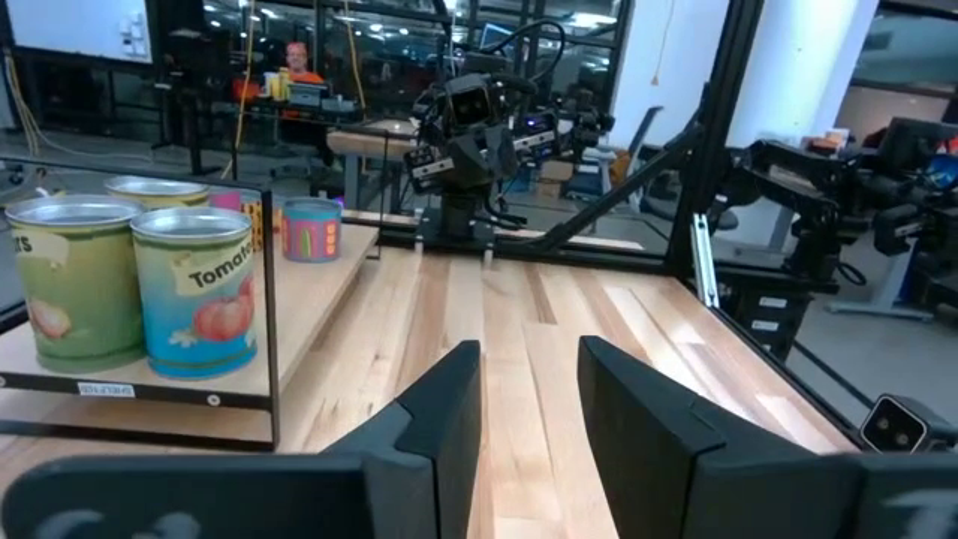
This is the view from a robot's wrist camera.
**How far do I shift left or right to line up with the blue can located at <190, 240>? A rough figure will do.**
For the blue can located at <190, 240>: 183 mm left.

**How far do I shift left or right to line up with the green can located at <71, 229>? A rough figure will do.**
For the green can located at <71, 229>: 250 mm left.

**What is the depth gap between the gripper fingertips and the green can located at <71, 229>, along the approach direction only? A rough figure will do.**
Estimated 173 mm.

**how far do I still have to push forward to be even with the blue can located at <190, 240>
A rough figure will do.**
Estimated 176 mm.

